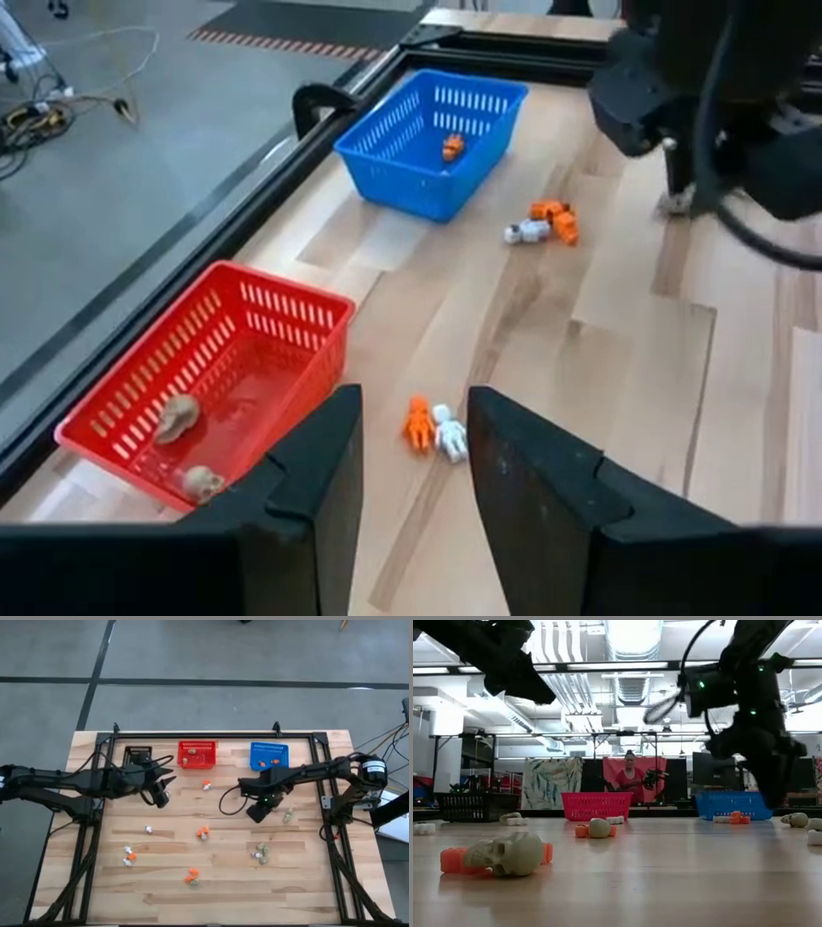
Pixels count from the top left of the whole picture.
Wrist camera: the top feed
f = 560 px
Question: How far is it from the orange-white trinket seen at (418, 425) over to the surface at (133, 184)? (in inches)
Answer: 84.6 in

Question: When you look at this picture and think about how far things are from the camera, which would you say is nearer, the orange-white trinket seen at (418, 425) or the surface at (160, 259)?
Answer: the orange-white trinket seen at (418, 425)

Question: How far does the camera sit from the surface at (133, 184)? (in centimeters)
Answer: 209.3 cm

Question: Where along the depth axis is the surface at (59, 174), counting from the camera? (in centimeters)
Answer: 218.1 cm

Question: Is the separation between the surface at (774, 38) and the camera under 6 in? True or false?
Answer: false

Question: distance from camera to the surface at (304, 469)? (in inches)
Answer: 2.7 in

